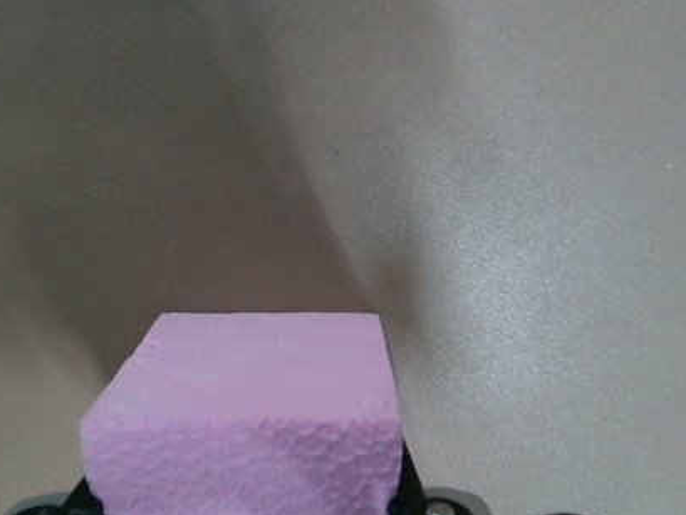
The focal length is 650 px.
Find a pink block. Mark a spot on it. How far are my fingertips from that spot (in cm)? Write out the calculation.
Where the fingertips would meet: at (259, 452), depth: about 16.4 cm
Pink block: at (244, 438), depth: about 11.7 cm
Ahead = object depth - fingertip depth = 11.7 - 16.4 = -4.7 cm
Right of the fingertips: about 0.0 cm
Down from the fingertips: about -2.0 cm
Straight-line distance = sqrt(ahead^2 + right^2 + down^2) = sqrt((-4.7)^2 + 0.0^2 + (-2.0)^2) = 5.1 cm
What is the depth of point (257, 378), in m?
0.134
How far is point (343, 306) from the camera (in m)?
0.176
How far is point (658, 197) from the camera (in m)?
0.167
